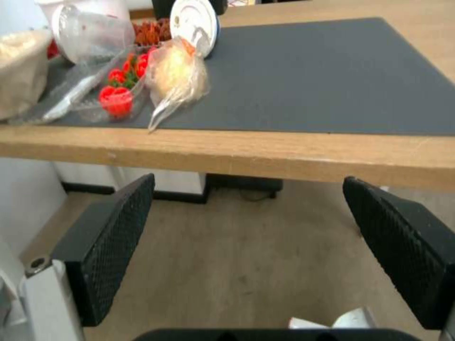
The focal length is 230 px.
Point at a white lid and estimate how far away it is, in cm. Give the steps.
Location: (190, 14)
Endpoints: (170, 28), (217, 28)
Span in the image = 217 - 170 = 47 px
Physical span ~ 8.5 cm
Distance = focal length * physical span / span in the image = 230 * 8.5 / 47 = 41.6 cm
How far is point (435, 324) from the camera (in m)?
0.072
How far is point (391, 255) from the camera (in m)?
0.087
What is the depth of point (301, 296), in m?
0.859
